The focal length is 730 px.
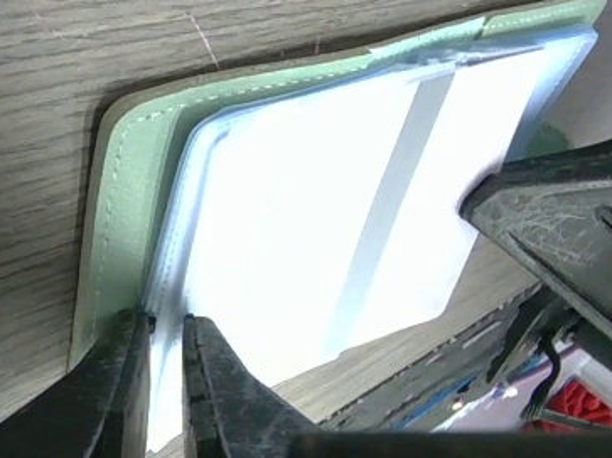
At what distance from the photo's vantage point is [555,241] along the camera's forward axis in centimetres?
21.5

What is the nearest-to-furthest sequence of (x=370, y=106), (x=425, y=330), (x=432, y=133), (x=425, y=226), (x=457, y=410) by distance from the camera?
(x=370, y=106) → (x=432, y=133) → (x=425, y=226) → (x=425, y=330) → (x=457, y=410)

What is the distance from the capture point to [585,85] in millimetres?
264

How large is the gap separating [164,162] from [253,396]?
0.155ft

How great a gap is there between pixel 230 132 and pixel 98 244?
0.03 meters

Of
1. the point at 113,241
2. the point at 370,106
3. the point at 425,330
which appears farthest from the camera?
the point at 425,330

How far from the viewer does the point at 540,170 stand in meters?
0.21

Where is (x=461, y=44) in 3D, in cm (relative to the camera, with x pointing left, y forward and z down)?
(-3.4, 17.4, -4.2)

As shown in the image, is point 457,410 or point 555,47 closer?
point 555,47

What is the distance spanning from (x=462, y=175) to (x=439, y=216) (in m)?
0.01

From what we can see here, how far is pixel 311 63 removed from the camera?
0.14m

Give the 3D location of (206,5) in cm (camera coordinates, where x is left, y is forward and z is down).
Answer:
(1.5, 11.1, -3.4)

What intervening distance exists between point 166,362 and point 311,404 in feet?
0.42

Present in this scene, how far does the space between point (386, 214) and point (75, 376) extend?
4.06 inches

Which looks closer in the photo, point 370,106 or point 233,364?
point 233,364

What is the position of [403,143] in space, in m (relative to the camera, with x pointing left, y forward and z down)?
(-0.021, 0.170, -0.019)

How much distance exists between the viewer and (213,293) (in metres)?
0.15

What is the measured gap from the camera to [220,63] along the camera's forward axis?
121mm

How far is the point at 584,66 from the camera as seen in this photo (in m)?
0.25

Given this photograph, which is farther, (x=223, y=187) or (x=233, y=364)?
(x=223, y=187)

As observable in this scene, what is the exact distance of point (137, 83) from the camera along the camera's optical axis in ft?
0.36

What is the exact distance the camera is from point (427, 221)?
0.20 m

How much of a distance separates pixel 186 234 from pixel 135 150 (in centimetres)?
2.5
